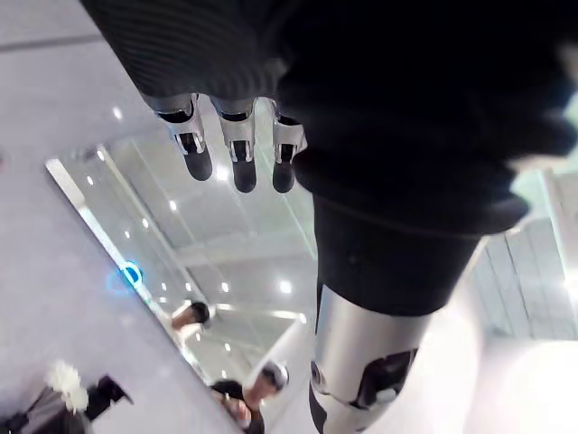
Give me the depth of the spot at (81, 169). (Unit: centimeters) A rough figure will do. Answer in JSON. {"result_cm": 48}
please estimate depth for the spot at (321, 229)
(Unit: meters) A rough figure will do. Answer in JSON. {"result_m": 0.06}
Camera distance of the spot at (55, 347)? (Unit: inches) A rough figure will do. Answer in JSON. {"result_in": 17}
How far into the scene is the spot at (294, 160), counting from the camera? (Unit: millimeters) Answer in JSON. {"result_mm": 64}
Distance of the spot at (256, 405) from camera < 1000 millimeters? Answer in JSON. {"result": true}
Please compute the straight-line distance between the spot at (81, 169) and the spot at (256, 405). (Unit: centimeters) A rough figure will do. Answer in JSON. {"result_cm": 63}
